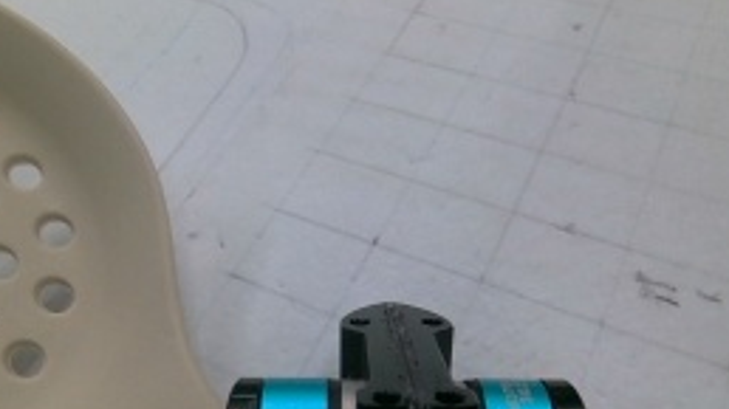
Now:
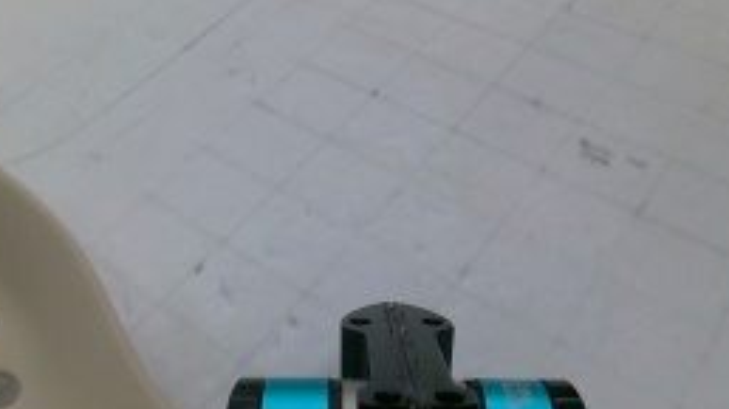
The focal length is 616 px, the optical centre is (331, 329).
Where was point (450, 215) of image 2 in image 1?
hidden
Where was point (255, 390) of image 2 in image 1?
on the gripper
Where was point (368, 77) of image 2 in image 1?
[363, 220]
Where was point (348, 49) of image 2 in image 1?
[330, 183]
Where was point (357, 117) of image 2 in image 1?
[362, 278]
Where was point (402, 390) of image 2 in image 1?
on the gripper
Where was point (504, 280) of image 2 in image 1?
out of view
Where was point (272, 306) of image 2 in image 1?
out of view
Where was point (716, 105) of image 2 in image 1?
out of view
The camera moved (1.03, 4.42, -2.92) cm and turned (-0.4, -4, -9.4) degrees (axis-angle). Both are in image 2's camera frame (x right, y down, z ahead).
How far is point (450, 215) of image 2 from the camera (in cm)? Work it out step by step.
In image 1: hidden, so can't triangulate
Depth ≈ 13.7 cm
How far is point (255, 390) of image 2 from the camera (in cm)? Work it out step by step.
In image 1: it moves with the camera, so can't triangulate
Depth ≈ 7.7 cm
